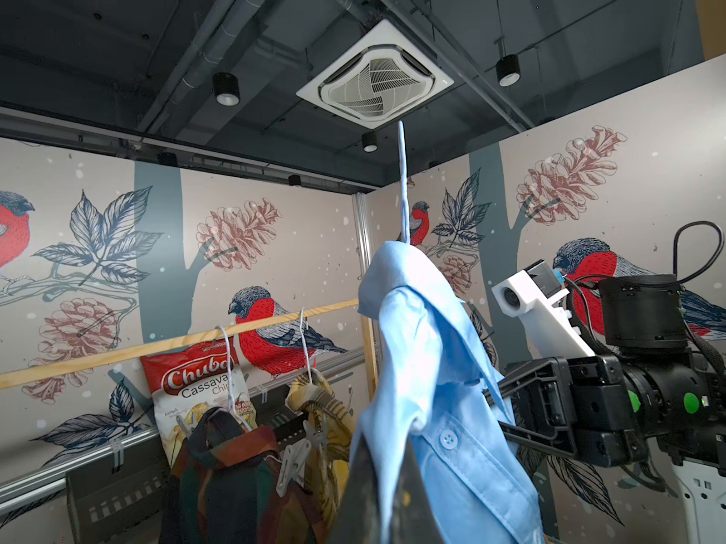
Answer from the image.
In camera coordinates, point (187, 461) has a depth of 487 mm.
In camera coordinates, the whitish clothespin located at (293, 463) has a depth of 338 mm.
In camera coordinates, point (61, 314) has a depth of 567 mm.
